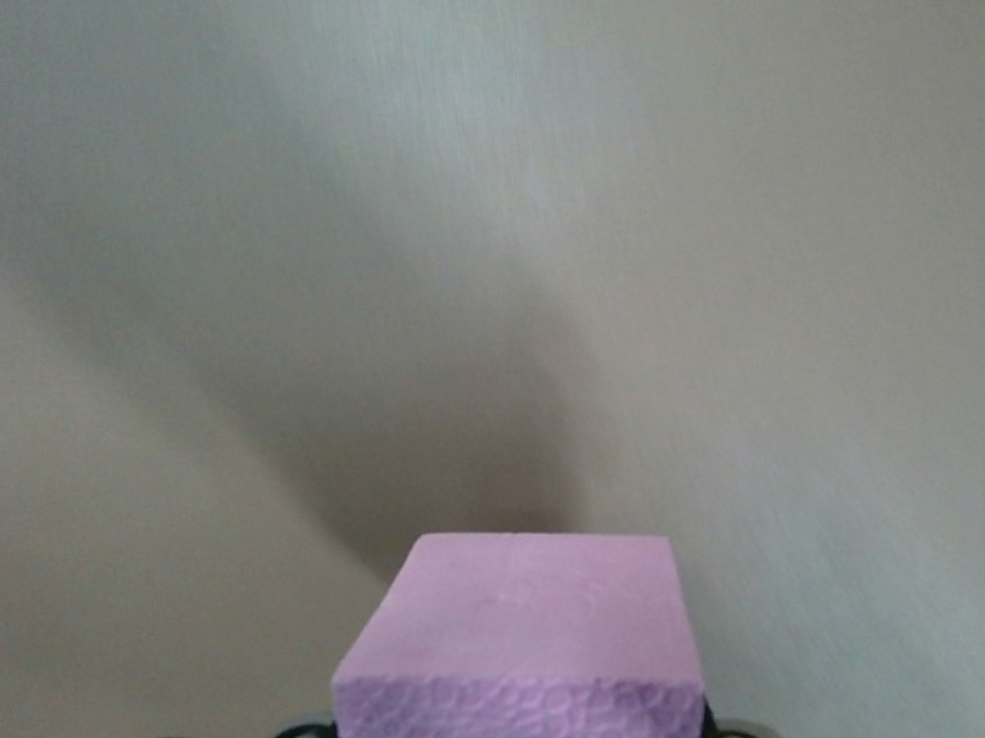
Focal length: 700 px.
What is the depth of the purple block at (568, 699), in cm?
11.4
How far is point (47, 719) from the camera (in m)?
0.236
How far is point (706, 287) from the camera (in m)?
0.210
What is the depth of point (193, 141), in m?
0.197
